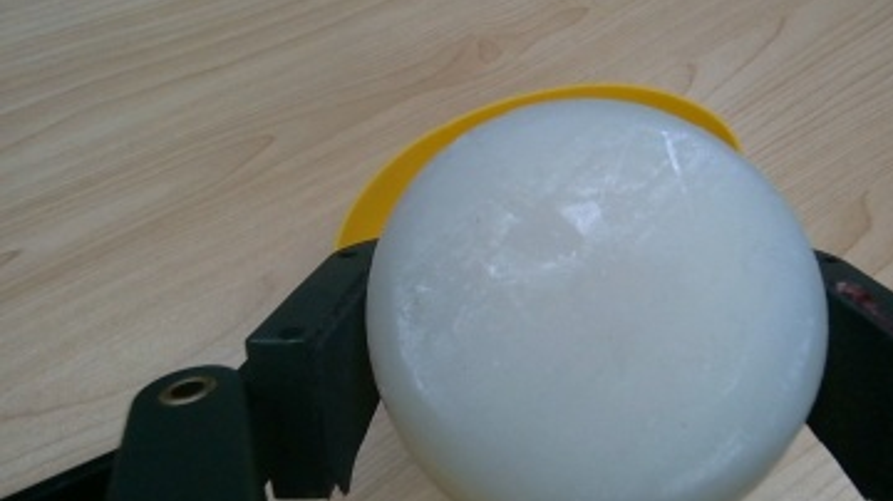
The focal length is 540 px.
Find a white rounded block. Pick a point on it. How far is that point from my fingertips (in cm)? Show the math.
Where the fingertips would meet: at (572, 279), depth ~ 11.4 cm
White rounded block: at (596, 298), depth ~ 7.0 cm
Forward = object depth - fingertip depth = 7.0 - 11.4 = -4.4 cm
Right of the fingertips ~ -0.1 cm
Down from the fingertips ~ 0.0 cm
Total distance = sqrt(forward**2 + right**2 + down**2) = sqrt((-4.4)**2 + (-0.1)**2 + 0.0**2) = 4.4 cm
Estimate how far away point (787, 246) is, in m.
0.075
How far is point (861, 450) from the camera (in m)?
0.075
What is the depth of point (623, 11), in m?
0.274
